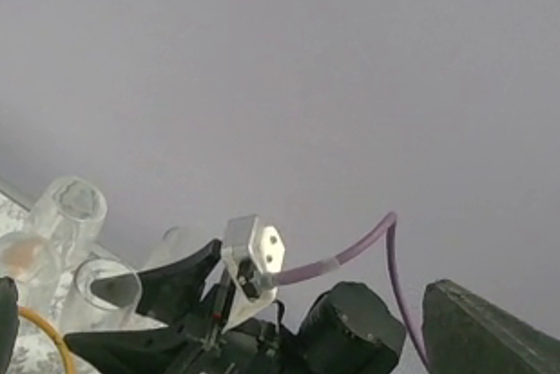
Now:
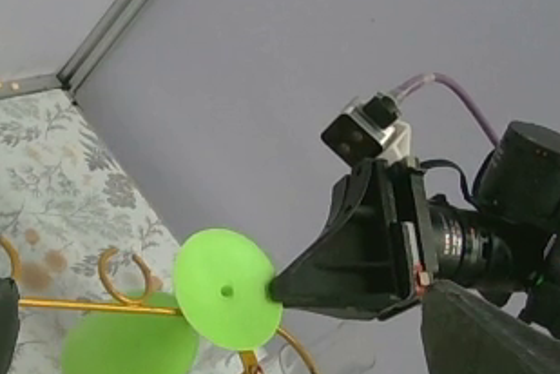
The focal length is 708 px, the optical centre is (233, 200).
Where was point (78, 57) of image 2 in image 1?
out of view
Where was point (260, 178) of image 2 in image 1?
[61, 94]
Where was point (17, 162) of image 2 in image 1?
out of view
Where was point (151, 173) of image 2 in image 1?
out of view
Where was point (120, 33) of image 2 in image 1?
out of view
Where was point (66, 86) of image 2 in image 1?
out of view
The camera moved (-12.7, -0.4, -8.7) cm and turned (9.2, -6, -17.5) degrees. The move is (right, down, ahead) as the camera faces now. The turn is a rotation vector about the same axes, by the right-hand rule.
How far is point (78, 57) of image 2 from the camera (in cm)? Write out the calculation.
Match in image 1: out of view, so can't triangulate
Estimated depth ~ 103.0 cm
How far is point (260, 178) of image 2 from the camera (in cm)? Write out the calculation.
Match in image 1: (61, 94)
Lens distortion: small
With the camera's turn undone = (61, 94) rotated by (-9.2, 6, 17.5) degrees = (160, 174)
Parallax in x = 160 - 260 = -100 px
Pixels from centre = 160 - 233 = -73 px
Depth = (focal length * move right - pixels from centre * move ahead) / parallax = (708 * (-12.7) - (-73) * (-8.7)) / (-100) = (-8991.6 - 635.1) / (-100) = -9626.7 / (-100) = 96.3 cm
